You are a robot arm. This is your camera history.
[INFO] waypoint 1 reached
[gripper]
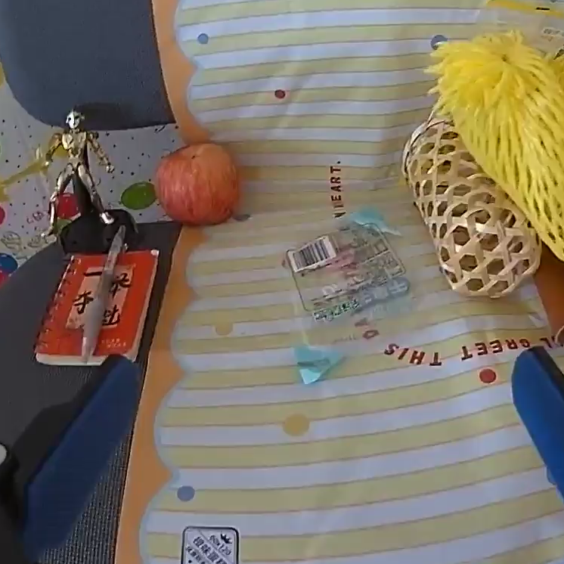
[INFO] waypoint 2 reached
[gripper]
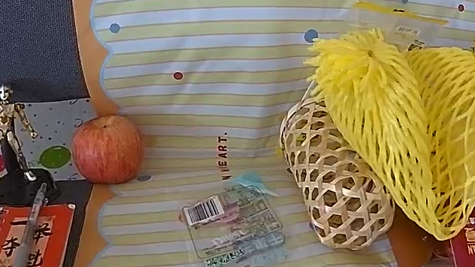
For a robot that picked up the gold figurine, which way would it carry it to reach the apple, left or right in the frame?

right

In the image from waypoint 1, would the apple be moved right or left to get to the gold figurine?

left

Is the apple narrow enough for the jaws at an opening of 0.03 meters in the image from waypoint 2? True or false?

false

